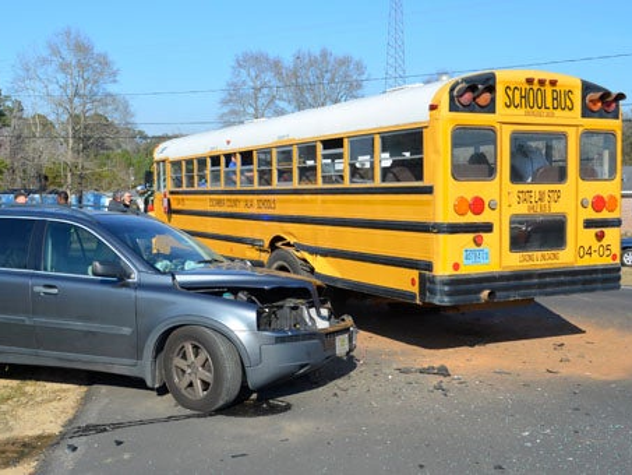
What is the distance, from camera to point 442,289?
23.5 feet

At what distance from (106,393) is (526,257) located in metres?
4.37

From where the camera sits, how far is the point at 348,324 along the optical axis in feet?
20.9

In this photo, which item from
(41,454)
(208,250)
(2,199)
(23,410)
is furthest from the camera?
(2,199)

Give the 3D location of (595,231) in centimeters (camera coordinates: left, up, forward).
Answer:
(-302, 7, 807)

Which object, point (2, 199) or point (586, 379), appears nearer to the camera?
point (586, 379)

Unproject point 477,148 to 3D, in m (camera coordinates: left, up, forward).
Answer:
(-1.61, 0.88, 7.39)

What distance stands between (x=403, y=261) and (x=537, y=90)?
89.1 inches

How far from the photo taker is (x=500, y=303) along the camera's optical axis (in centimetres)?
816

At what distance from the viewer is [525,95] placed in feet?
25.1

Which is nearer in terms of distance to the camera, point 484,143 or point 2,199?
point 484,143

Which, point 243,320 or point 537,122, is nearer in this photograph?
point 243,320

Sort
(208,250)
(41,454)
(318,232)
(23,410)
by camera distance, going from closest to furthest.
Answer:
(41,454) < (23,410) < (208,250) < (318,232)

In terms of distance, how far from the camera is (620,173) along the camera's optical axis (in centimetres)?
832

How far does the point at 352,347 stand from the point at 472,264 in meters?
1.70

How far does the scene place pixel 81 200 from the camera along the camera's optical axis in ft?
157

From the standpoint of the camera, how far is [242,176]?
1105 cm

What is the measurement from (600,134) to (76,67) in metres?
46.9

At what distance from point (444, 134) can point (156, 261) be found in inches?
119

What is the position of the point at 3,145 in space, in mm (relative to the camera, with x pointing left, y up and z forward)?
(23998, 7020, 55365)

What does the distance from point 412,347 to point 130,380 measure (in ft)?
10.6

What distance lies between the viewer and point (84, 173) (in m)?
51.5

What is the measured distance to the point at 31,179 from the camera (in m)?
58.5
